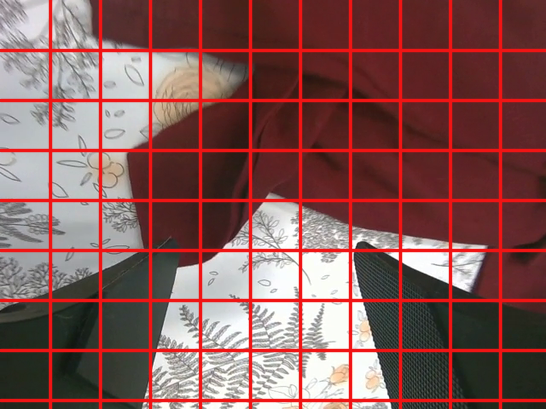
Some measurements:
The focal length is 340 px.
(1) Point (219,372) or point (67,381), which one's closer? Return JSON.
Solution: {"answer": "point (67,381)"}
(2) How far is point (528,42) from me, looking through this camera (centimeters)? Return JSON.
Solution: {"answer_cm": 22.9}
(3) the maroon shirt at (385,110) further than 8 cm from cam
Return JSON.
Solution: {"answer": true}
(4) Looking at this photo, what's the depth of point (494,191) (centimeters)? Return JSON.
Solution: {"answer_cm": 25.7}
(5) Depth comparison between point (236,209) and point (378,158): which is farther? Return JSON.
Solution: {"answer": "point (378,158)"}
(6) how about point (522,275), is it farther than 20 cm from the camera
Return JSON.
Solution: {"answer": true}
